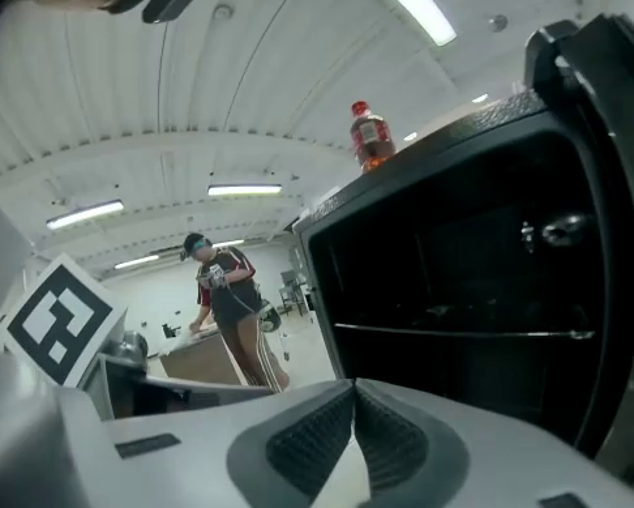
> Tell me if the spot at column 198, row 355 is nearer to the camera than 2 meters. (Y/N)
Y
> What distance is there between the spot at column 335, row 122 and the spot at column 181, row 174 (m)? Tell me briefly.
It's about 2.25 meters.
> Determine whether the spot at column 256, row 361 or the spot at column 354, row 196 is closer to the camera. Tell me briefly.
The spot at column 354, row 196, I think.
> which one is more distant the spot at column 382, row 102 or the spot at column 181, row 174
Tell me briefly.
It's the spot at column 181, row 174.
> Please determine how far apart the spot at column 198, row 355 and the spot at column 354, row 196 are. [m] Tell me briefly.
Straight line: 1.47 meters.
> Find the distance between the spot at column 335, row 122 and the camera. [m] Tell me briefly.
Around 2.46 meters.
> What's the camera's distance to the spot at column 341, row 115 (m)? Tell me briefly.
2.35 meters from the camera.
